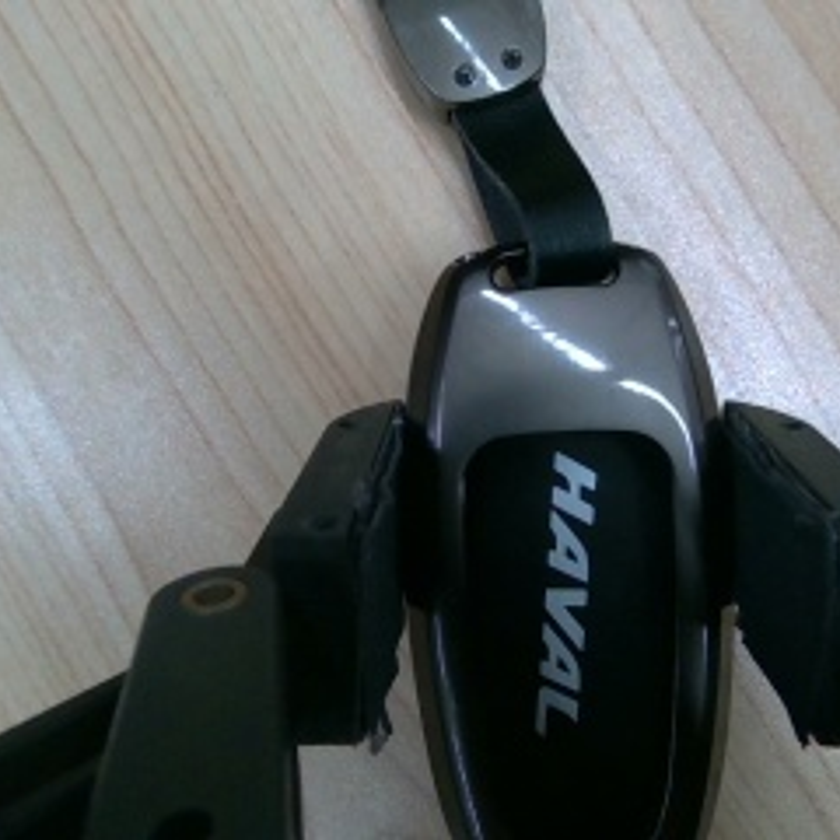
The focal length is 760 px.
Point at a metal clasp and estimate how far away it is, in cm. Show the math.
Position in the image: (463, 40)
Opposite edges: (404, 54), (544, 54)
Apparent size = 544 - 404 = 140 px
Physical size ~ 1.6 cm
Distance from the camera = focal length * physical size / apparent size = 760 * 1.6 / 140 = 8.7 cm
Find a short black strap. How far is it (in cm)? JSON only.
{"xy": [530, 166], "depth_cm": 8.4}
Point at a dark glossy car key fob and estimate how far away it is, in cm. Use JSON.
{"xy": [561, 526], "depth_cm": 8.1}
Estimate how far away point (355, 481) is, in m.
0.076
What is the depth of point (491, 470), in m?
0.081
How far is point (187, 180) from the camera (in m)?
0.112
